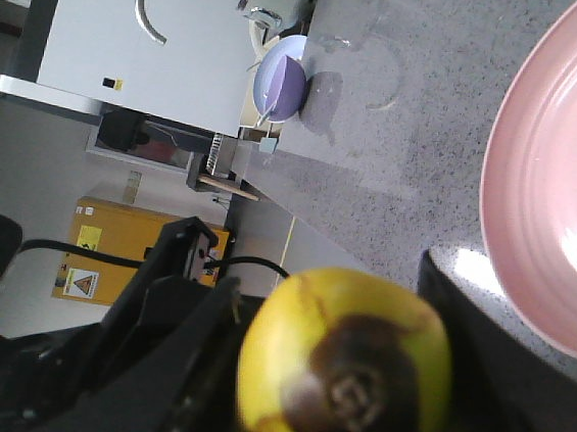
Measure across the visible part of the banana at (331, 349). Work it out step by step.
Physical span ≈ 3.3 cm
Endpoints: (241, 349), (449, 349)
Apparent span = 449 - 241 = 208 px
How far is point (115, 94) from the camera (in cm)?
227.0
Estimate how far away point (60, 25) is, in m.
2.163
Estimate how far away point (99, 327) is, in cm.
20.7
